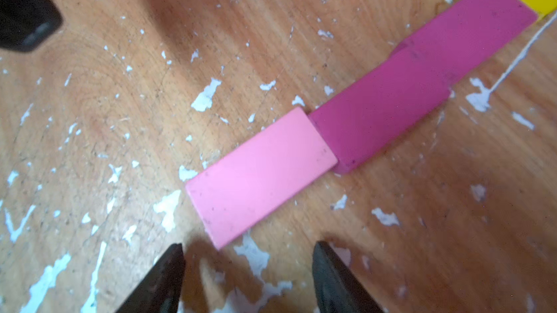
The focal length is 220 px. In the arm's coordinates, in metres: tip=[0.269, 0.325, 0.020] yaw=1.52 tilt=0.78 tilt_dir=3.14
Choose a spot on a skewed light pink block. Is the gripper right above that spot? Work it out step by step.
Skewed light pink block: pixel (285, 156)
Going straight down, the gripper lands at: (251, 253)
Error right in the image: about 0.015 m
Error up in the image: about 0.039 m
Image right, in the arm's axes = (cos(yaw), sin(yaw)) = (cos(1.52), sin(1.52)) = (0.051, 0.999)
Image up, in the arm's axes = (-sin(yaw), cos(yaw)) = (-0.999, 0.051)
Move = error right * image right + error up * image up = 0.015 * (0.051, 0.999) + 0.039 * (-0.999, 0.051) = (-0.038, 0.017) m
Goal = tip + move = (0.269, 0.325) + (-0.038, 0.017) = (0.231, 0.342) m
Length of the move = sqrt((-0.038)^2 + 0.017^2) = 0.042 m
Lined up (within 0.02 m)? 0.042 >= 0.02, so no
